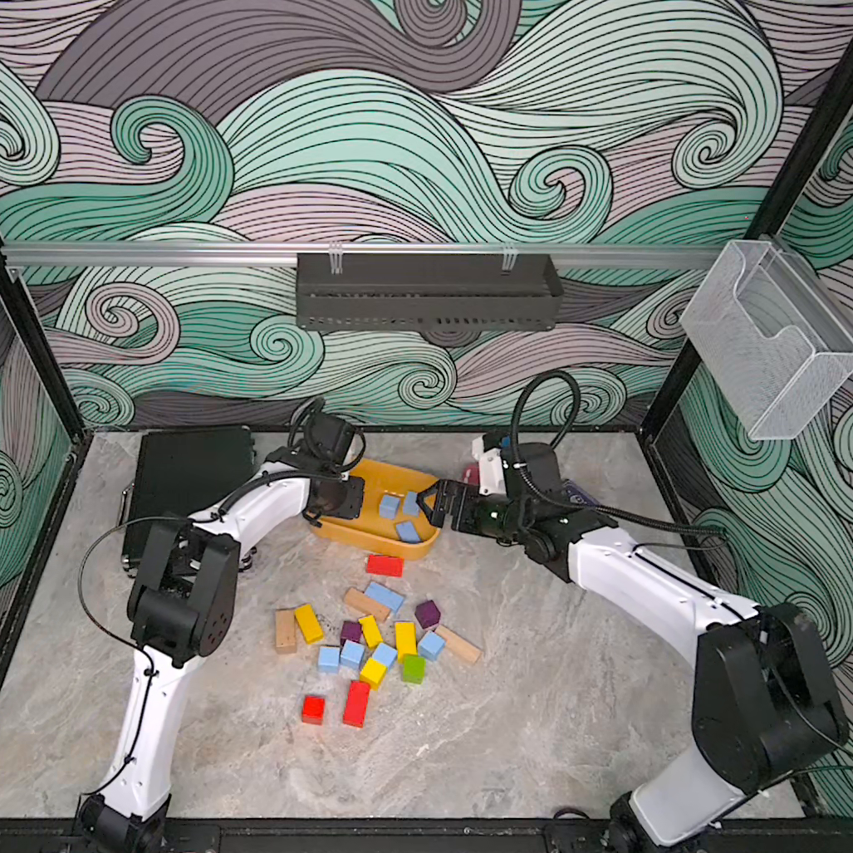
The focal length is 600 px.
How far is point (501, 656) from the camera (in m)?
0.926
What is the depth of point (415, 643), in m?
0.920
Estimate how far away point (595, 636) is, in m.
0.946
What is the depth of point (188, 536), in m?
0.621
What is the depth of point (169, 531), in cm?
59.6
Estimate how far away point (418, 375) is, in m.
1.190
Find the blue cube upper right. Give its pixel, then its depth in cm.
(432, 644), 91.2 cm
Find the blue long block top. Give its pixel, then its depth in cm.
(384, 595), 98.0 cm
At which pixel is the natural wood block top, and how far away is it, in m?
(356, 598), 0.983 m
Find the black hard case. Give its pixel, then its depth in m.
(183, 477), 1.079 m
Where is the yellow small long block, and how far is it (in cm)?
(371, 633), 94.0 cm
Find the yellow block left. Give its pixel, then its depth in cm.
(306, 615), 96.1 cm
